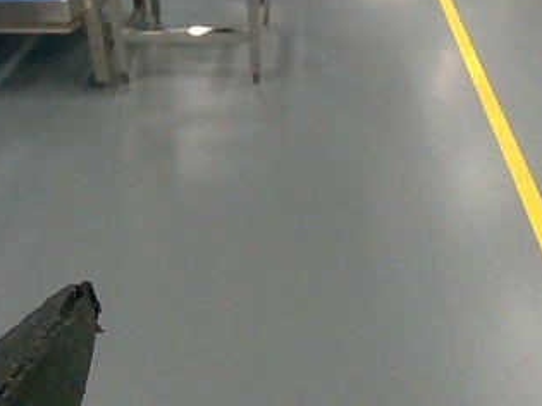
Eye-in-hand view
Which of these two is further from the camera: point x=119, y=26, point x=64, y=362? Point x=119, y=26
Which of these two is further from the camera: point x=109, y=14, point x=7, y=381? Point x=109, y=14
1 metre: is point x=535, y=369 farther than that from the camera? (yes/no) Yes
